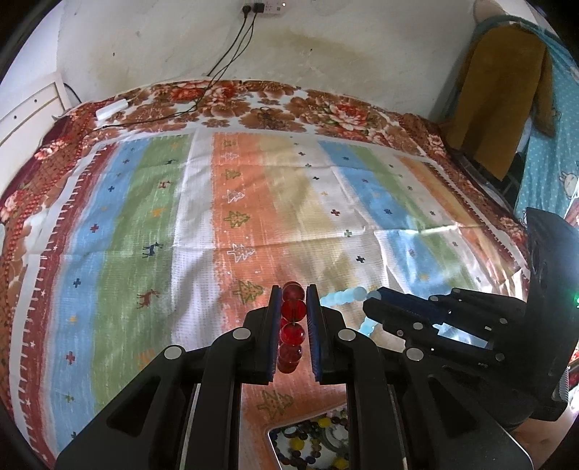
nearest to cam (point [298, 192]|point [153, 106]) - Point [298, 192].
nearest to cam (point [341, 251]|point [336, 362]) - Point [336, 362].
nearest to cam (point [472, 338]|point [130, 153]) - Point [472, 338].
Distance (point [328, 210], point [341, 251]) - 10 centimetres.
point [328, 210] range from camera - 43 centimetres.
